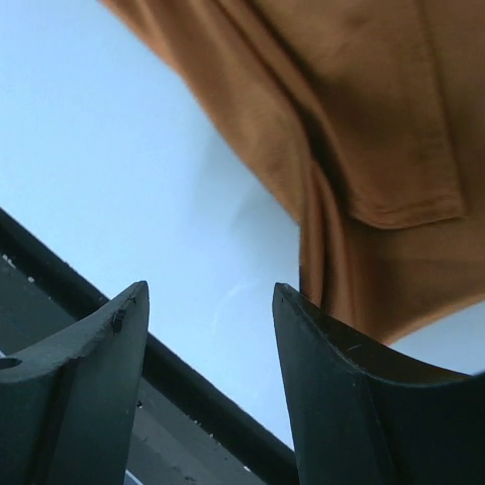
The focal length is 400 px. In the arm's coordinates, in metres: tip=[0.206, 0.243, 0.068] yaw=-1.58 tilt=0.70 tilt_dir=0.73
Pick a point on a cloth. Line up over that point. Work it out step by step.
Cloth: at (378, 113)
Going straight down, the gripper lands at: (266, 241)
Error right in the image: about 0.045 m
Error up in the image: about 0.062 m
Image right, in the arm's axes = (cos(yaw), sin(yaw)) = (cos(-1.58), sin(-1.58)) = (-0.009, -1.000)
Image up, in the arm's axes = (-sin(yaw), cos(yaw)) = (1.000, -0.009)
Move = error right * image right + error up * image up = 0.045 * (-0.009, -1.000) + 0.062 * (1.000, -0.009) = (0.062, -0.046) m
Goal = tip + move = (0.206, 0.243) + (0.062, -0.046) = (0.268, 0.197) m
Length of the move = sqrt(0.062^2 + (-0.046)^2) = 0.077 m
Already lined up (within 0.02 m)? 0.077 >= 0.02, so no
